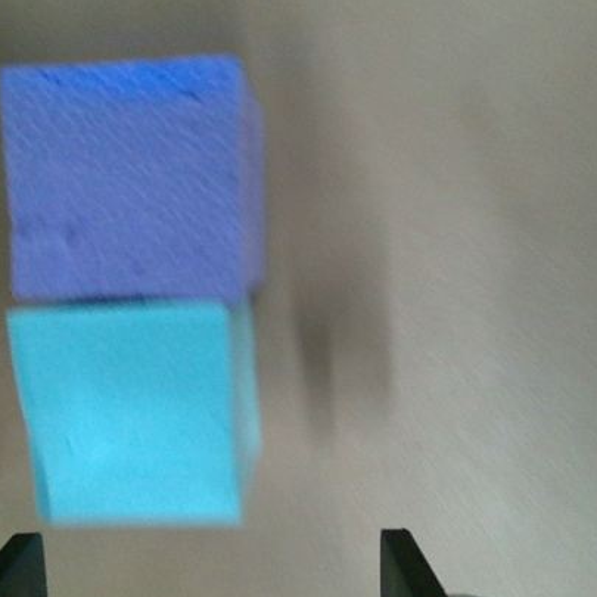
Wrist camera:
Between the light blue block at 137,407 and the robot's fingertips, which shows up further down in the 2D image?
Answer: the robot's fingertips
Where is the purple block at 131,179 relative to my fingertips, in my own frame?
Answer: 0.8 inches to the left, 3.9 inches up, 0.4 inches back
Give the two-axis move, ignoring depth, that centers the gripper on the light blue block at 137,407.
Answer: 0.8 inches to the left, 1.6 inches up
